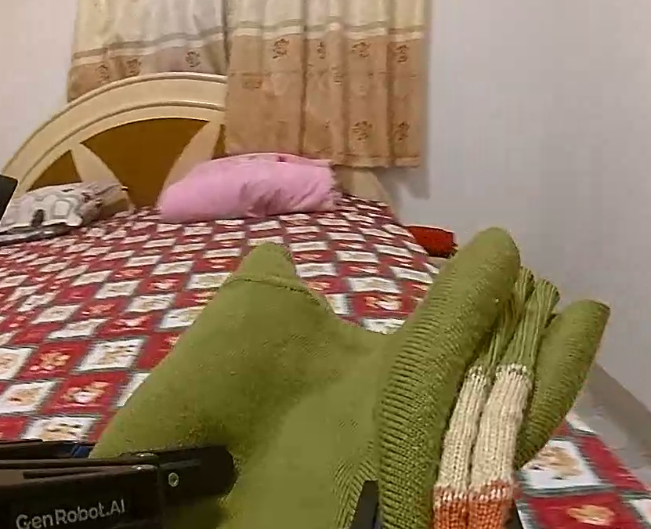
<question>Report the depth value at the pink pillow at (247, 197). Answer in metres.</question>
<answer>About 1.46 metres</answer>
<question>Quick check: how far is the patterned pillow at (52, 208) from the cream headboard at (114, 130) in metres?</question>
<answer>About 0.46 metres</answer>
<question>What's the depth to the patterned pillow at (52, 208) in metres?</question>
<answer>About 1.56 metres</answer>
